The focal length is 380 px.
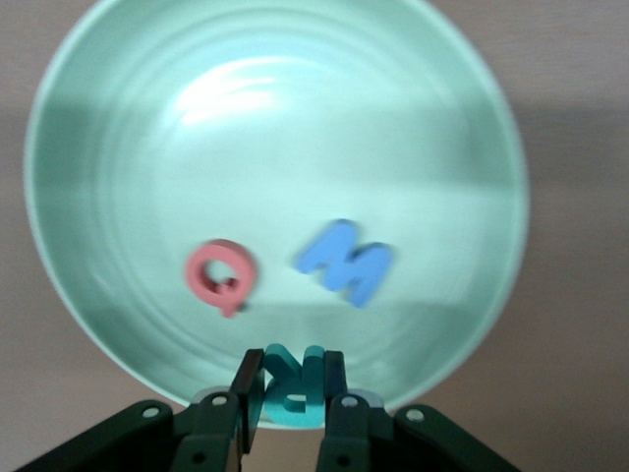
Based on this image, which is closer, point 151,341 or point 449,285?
point 449,285

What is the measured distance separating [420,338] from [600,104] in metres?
0.123

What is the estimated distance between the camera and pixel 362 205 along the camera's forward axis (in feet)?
0.560

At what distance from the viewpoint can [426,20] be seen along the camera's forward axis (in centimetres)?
12.2

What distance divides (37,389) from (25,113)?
0.545ft

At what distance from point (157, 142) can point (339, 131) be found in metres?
0.081

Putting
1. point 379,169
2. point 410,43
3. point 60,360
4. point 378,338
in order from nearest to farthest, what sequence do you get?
point 410,43, point 379,169, point 378,338, point 60,360

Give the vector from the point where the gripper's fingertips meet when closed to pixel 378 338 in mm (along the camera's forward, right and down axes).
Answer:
(25, 41, -13)

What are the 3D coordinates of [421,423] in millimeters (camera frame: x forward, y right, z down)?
(106, 29, 51)

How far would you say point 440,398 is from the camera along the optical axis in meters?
0.209

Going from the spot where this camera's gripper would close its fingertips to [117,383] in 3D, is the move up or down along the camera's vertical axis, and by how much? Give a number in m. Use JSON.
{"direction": "down", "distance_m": 0.024}

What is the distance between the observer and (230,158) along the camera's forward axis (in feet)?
0.554

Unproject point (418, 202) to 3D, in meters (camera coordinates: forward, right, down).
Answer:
(0.167, 0.044, -0.017)

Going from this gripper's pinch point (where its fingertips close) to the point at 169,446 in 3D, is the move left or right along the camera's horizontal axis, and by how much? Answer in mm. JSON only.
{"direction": "left", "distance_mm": 31}

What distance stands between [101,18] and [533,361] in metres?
0.242

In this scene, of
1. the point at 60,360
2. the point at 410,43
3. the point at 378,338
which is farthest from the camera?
the point at 60,360

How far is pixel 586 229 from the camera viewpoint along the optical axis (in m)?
0.170

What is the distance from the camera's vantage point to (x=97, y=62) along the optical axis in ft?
0.472

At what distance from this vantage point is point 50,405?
0.237 m

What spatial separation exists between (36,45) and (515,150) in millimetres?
199

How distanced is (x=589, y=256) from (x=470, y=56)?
113mm

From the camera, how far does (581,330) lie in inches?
7.40

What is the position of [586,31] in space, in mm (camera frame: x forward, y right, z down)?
(144, 102, -79)

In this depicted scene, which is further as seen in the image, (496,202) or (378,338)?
(378,338)

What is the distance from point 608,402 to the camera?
0.661 ft

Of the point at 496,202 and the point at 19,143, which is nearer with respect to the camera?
the point at 496,202

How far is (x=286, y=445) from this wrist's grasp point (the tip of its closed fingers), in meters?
0.093
